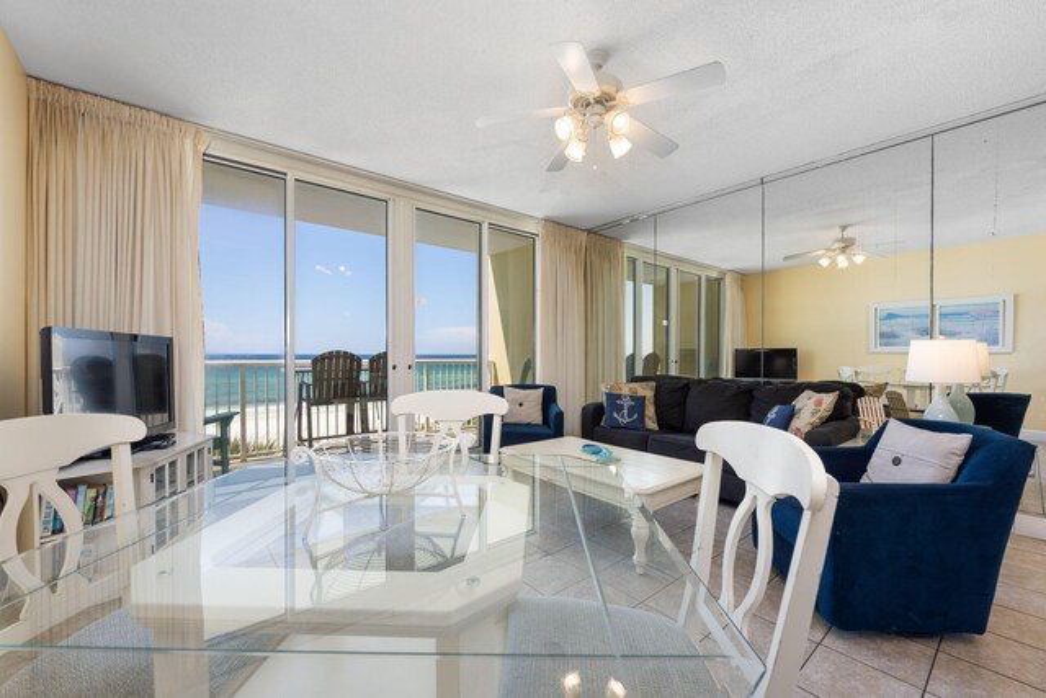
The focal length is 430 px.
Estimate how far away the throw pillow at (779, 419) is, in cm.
286.7
